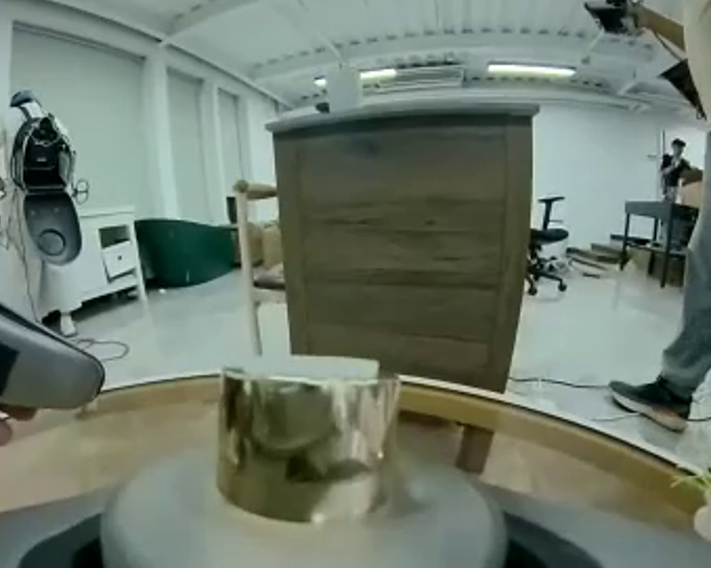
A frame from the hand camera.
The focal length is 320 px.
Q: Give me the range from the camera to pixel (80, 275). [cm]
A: 169.8cm
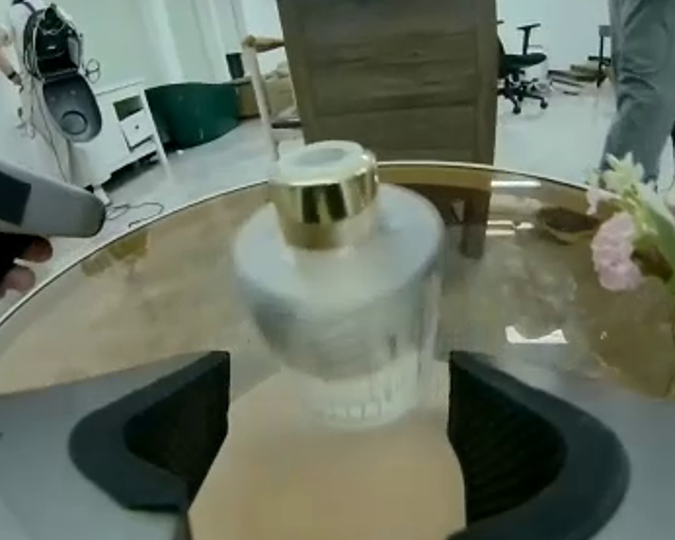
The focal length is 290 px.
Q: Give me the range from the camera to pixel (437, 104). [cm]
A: 55.1cm
